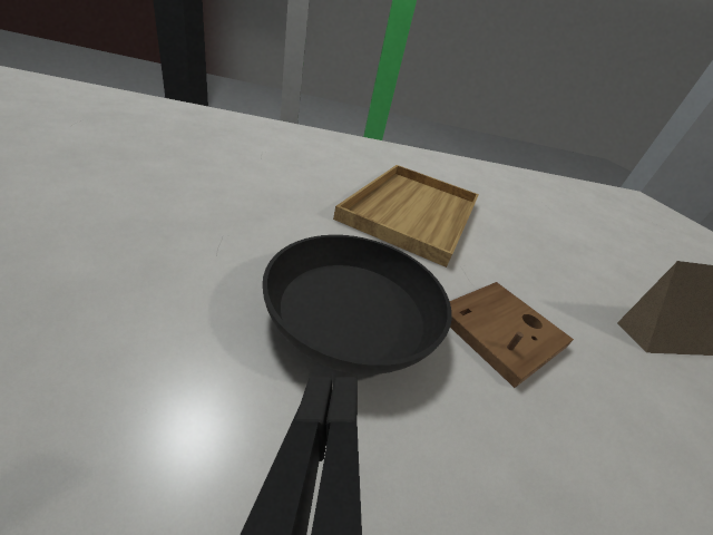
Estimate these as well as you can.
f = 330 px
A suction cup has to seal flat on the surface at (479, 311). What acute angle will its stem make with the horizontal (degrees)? 90 degrees.
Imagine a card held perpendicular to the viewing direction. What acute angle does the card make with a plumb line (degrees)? 36 degrees.
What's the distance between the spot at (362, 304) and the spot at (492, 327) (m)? 0.109 m.
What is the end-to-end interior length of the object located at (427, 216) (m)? 0.206 m.
